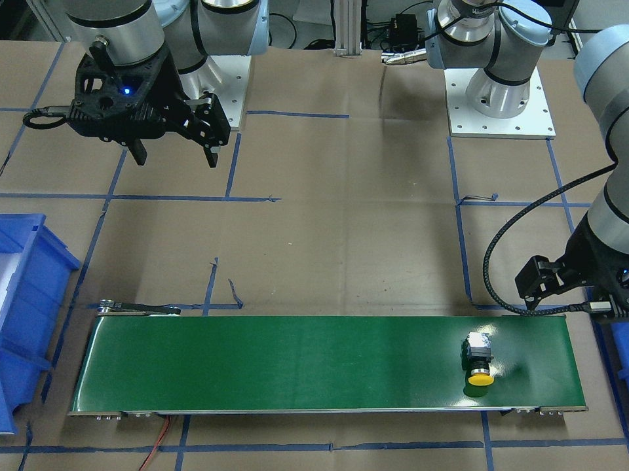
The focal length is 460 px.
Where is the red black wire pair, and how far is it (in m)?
(168, 420), 0.735 m
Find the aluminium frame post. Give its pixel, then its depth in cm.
(347, 13), 108.7 cm
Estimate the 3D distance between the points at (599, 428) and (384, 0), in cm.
229.7
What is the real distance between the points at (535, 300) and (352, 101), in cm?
73.5
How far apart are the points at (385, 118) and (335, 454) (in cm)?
74.0
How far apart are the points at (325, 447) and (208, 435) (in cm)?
18.8
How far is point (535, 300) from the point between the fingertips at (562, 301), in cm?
6.1
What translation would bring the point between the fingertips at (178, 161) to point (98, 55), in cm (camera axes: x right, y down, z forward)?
0.1, -7.0, -17.3
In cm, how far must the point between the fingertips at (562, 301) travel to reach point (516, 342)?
18.7
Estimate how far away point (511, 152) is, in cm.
105.7
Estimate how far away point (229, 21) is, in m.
0.898
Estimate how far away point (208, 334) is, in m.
0.745
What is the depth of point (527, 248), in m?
0.942
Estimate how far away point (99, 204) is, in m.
0.943
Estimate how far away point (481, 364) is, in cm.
72.3
